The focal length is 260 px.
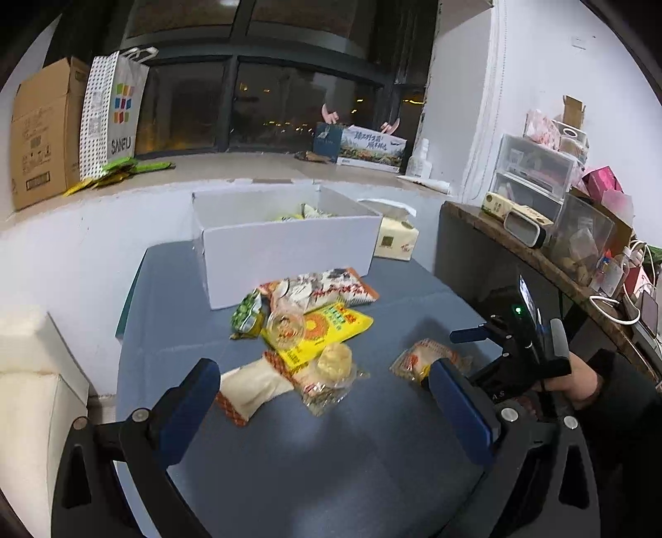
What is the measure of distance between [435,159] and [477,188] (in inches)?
7.65

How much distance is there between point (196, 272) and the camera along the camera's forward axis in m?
0.395

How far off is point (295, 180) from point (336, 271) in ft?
0.899

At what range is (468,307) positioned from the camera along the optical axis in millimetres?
446

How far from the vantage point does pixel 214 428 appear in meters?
0.199

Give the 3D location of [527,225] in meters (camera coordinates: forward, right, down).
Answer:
(0.530, 0.558, -0.170)

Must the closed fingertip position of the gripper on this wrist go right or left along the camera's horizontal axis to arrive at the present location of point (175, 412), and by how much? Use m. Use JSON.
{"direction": "left", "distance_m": 0.050}

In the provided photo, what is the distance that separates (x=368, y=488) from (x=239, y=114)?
1.140 meters

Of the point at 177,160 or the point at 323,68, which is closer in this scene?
the point at 177,160

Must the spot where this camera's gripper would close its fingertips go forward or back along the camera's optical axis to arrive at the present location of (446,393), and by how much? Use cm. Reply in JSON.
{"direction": "back", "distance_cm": 4.1}

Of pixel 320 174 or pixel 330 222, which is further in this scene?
pixel 320 174

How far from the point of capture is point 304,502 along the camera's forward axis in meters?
0.157

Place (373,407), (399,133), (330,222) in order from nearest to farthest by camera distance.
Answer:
(373,407), (330,222), (399,133)

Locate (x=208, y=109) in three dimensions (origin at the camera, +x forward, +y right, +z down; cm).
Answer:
(73.6, -45.9, -69.1)

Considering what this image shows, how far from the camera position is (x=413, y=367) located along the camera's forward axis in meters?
0.291

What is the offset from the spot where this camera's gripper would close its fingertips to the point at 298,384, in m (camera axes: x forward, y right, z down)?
(0.116, -0.028, 0.065)

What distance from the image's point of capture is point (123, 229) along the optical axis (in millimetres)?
400

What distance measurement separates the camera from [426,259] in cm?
88.4

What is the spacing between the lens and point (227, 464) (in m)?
0.171

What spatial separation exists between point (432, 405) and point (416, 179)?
79.5 centimetres

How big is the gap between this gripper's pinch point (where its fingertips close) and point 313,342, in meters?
0.162

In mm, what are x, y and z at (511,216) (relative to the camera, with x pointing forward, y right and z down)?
(590, 548, -210)

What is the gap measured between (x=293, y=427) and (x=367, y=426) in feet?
0.243

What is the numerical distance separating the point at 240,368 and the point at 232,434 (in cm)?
7.4

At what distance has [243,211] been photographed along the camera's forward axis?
18.68 inches

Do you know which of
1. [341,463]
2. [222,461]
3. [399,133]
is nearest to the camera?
[222,461]
